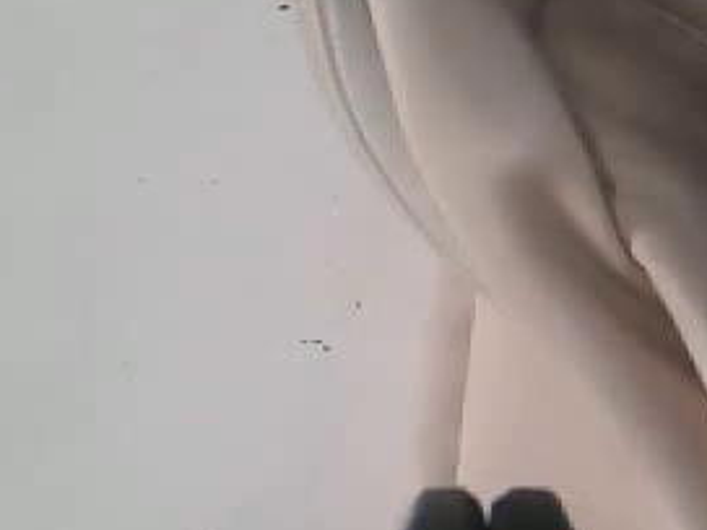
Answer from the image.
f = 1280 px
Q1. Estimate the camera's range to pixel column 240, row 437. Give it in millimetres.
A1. Approximately 300 millimetres

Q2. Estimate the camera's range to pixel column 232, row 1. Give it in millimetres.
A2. Approximately 444 millimetres

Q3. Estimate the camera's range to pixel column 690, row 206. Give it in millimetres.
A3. Approximately 176 millimetres

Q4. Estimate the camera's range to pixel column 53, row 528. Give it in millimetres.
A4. Approximately 292 millimetres

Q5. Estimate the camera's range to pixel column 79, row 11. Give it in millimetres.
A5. Approximately 458 millimetres

